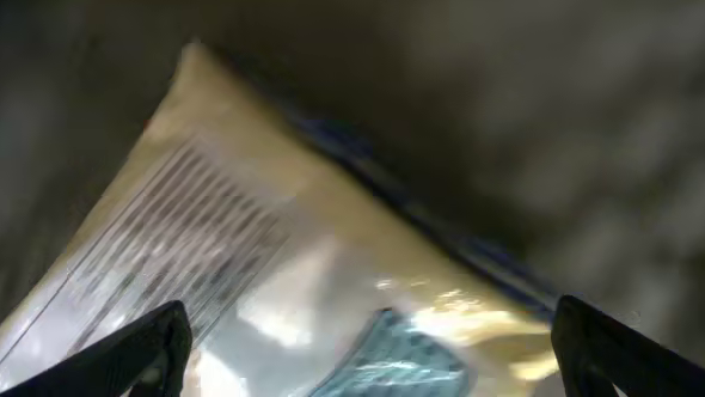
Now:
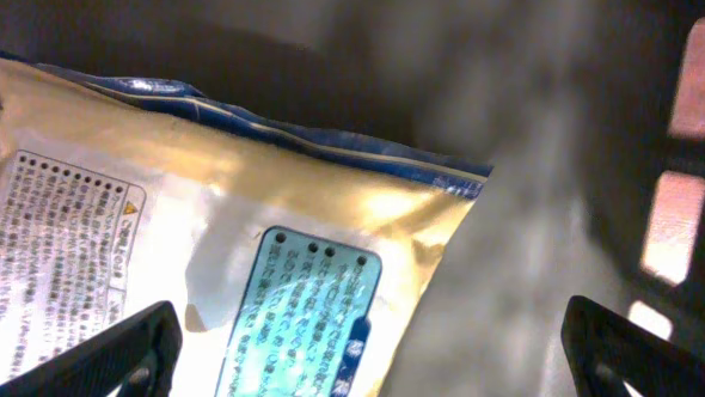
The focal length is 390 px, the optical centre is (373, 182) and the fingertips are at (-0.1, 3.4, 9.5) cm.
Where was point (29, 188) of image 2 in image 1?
[179, 183]
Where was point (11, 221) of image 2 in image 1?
[146, 209]
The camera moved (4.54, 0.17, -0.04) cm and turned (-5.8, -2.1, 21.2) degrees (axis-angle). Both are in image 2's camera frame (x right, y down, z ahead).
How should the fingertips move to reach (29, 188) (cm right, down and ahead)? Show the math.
Match in image 1: (179, 183)
Lens distortion: small
Corrected for the turn = (179, 183) rotated by (5.8, 2.1, -21.2) degrees = (203, 211)
Shift in x = 203 - 29 = 174 px
Pixels from centre = 203 - 373 = -170 px
Depth = (focal length * move right - pixels from centre * move ahead) / shift = (390 * 4.54 - (-170) * (-0.04)) / 174 = (1770.6 - 6.8) / 174 = 1763.8 / 174 = 10.1 cm
Right of the camera ~ -9.1 cm
Down from the camera ~ 0.1 cm
From the fingertips = (right, down, depth) - fingertips = (-9.1, 0.1, 10.1) - (-0.1, 3.4, 9.5) = (-9.0, -3.3, 0.6) cm
If I closed now, would that point be between the fingertips? no
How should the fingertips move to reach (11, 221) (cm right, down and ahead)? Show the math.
Match in image 1: (146, 209)
Lens distortion: small
Corrected for the turn = (146, 209) rotated by (5.8, 2.1, -21.2) degrees = (184, 245)
Shift in x = 184 - 11 = 173 px
Pixels from centre = 184 - 373 = -189 px
Depth = (focal length * move right - pixels from centre * move ahead) / shift = (390 * 4.54 - (-189) * (-0.04)) / 173 = (1770.6 - 7.56) / 173 = 1763.04 / 173 = 10.2 cm
Right of the camera = (x - centre x) * depth / focal length = (11 - 373) * 10.2 / 390 = -9.5 cm
Down from the camera = (y - centre y) * depth / focal length = (221 - 182) * 10.2 / 390 = 1.0 cm
From the fingertips = (right, down, depth) - fingertips = (-9.5, 1.0, 10.2) - (-0.1, 3.4, 9.5) = (-9.4, -2.4, 0.7) cm
If I closed now, would that point be between the fingertips? no
